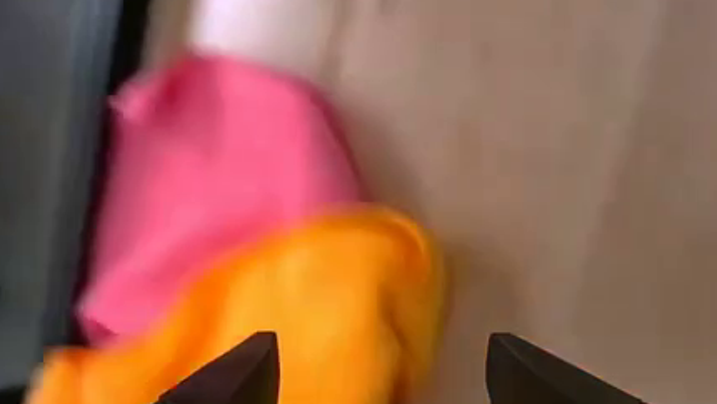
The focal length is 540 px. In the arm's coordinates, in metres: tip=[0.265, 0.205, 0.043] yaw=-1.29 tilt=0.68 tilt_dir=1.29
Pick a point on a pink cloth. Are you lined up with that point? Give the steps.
Pink cloth: pixel (230, 164)
Spot straight below the gripper: (478, 334)
Offset right in the picture ≈ -0.083 m
Offset up in the picture ≈ 0.054 m
Picture right, in the arm's axes = (cos(yaw), sin(yaw)) = (cos(-1.29), sin(-1.29)) = (0.277, -0.961)
Picture up, in the arm's axes = (-sin(yaw), cos(yaw)) = (0.961, 0.277)
Move = offset right · picture right + offset up · picture up = -0.083 · (0.277, -0.961) + 0.054 · (0.961, 0.277) = (0.029, 0.095) m
Goal = tip + move = (0.265, 0.205) + (0.029, 0.095) = (0.294, 0.300) m
Length of the move = √(0.029² + 0.095²) = 0.099 m
Lined up (within 0.02 m)? 0.099 ≥ 0.02, so no
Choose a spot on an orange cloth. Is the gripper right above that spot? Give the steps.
Orange cloth: pixel (334, 284)
Spot straight below the gripper: (478, 334)
Offset right in the picture ≈ -0.037 m
Offset up in the picture ≈ 0.014 m
Picture right, in the arm's axes = (cos(yaw), sin(yaw)) = (cos(-1.29), sin(-1.29)) = (0.277, -0.961)
Picture up, in the arm's axes = (-sin(yaw), cos(yaw)) = (0.961, 0.277)
Move = offset right · picture right + offset up · picture up = -0.037 · (0.277, -0.961) + 0.014 · (0.961, 0.277) = (0.003, 0.039) m
Goal = tip + move = (0.265, 0.205) + (0.003, 0.039) = (0.268, 0.244) m
Length of the move = √(0.003² + 0.039²) = 0.039 m
Lined up (within 0.02 m)? 0.039 ≥ 0.02, so no
